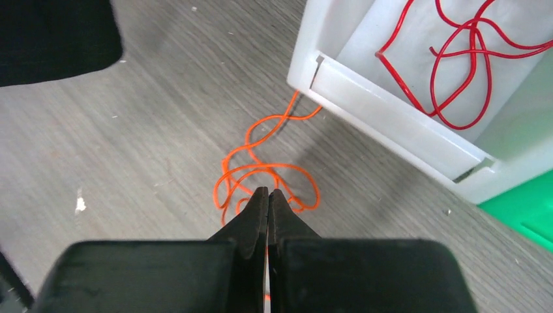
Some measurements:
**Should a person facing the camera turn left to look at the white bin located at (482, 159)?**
yes

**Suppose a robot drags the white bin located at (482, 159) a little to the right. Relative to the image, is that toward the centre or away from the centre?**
away from the centre

